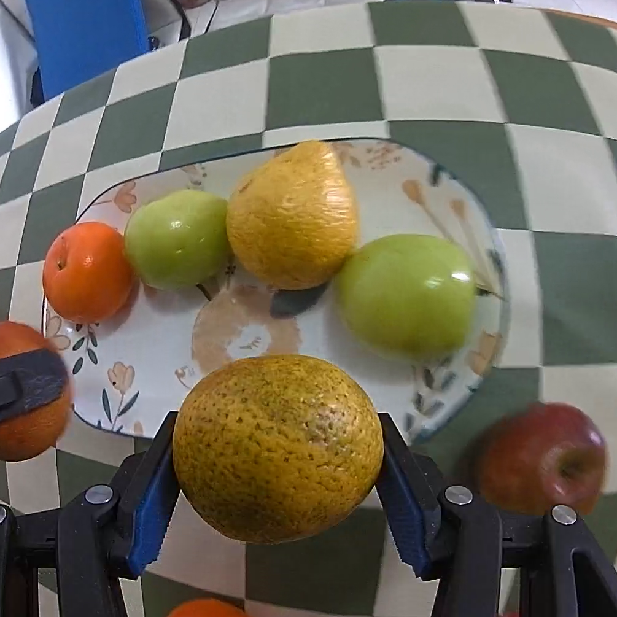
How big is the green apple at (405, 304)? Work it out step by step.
Physical size ≈ 4.9 cm
Edges: (405, 234), (405, 359)
Apparent size = 359 - 234 = 125 px
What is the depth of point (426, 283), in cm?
13.3
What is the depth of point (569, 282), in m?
0.16
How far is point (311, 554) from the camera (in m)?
0.18
